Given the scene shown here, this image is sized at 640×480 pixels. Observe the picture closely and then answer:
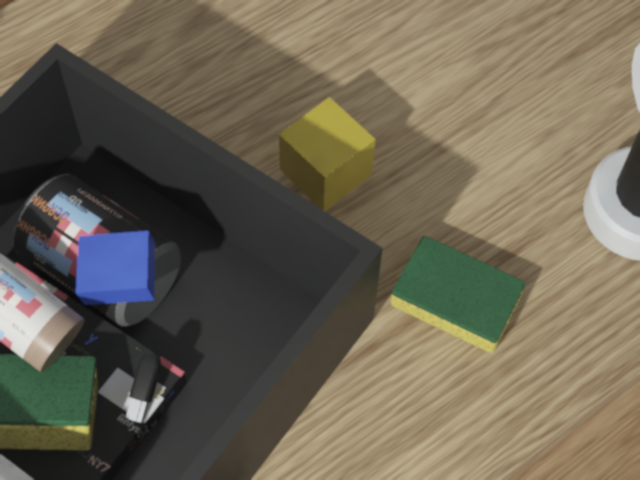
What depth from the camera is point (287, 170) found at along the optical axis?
99.1cm

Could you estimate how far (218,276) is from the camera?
953 millimetres

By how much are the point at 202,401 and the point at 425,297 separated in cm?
18.7

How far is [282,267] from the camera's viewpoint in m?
0.943

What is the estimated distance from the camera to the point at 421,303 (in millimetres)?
920

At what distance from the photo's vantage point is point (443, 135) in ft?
3.355

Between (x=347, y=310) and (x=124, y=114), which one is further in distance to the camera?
(x=124, y=114)

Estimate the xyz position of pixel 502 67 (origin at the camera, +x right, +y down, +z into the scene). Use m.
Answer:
(0.160, -0.152, 1.058)

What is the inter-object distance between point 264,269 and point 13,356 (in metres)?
0.211

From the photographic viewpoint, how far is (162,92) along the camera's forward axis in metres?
1.040

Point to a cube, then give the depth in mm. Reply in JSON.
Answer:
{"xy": [326, 154], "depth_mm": 948}

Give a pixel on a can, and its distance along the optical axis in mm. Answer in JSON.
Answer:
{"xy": [85, 215], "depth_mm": 893}

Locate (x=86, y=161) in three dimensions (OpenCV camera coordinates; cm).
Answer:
(-19.4, -6.5, 100.2)

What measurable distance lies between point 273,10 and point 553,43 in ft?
0.827

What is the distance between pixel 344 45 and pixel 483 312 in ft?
0.954

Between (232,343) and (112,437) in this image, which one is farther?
(232,343)

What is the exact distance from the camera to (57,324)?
0.815 m

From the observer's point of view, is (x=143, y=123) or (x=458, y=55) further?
(x=458, y=55)

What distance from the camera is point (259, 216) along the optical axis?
2.940ft
